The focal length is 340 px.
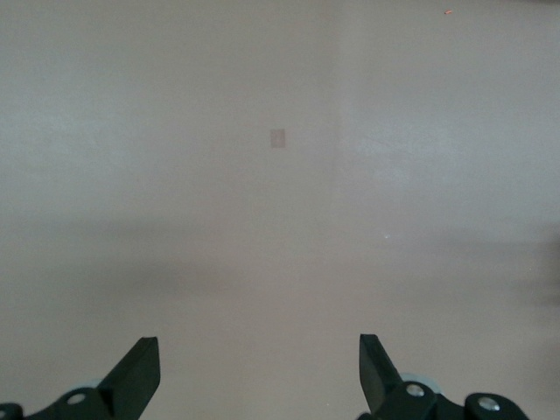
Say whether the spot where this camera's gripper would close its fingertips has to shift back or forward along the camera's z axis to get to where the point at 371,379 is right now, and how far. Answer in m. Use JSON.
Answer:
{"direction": "back", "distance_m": 0.035}

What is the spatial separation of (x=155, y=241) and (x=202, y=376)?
251 millimetres

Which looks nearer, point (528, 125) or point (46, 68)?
point (46, 68)

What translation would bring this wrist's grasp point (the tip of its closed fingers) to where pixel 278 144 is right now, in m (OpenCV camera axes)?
(0.004, -0.174, 0.386)

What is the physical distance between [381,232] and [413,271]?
9.0 centimetres

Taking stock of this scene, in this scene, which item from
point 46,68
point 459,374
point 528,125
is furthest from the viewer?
point 459,374

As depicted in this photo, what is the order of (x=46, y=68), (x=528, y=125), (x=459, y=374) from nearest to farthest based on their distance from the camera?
(x=46, y=68), (x=528, y=125), (x=459, y=374)

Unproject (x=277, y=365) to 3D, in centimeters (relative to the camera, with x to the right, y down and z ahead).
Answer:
(-0.9, 26.6, 59.3)

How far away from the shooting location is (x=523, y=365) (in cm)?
60.8

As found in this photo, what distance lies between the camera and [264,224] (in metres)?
0.56

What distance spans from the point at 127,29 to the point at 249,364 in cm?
58.4

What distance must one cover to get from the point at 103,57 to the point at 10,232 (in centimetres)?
32.3

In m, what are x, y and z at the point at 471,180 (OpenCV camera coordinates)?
(0.318, -0.056, 0.568)

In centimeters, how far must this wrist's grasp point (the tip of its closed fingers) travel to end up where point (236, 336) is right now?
45.2

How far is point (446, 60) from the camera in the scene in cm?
54.5

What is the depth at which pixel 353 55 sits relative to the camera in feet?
1.77

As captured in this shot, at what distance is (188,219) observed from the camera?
0.56 m

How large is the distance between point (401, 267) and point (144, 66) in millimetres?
532

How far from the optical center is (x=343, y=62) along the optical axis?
53.9 cm

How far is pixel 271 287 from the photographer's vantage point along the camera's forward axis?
1.894ft

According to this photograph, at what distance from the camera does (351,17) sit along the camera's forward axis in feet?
1.75

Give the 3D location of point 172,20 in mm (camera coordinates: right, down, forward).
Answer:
(-171, -301, 523)

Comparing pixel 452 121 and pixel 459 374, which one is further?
pixel 459 374

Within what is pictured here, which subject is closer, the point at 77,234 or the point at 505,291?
the point at 77,234

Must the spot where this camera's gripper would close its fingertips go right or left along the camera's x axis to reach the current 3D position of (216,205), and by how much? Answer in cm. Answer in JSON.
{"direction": "left", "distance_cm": 9.8}

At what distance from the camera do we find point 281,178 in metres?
0.56

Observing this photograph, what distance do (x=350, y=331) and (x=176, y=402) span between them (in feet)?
1.09
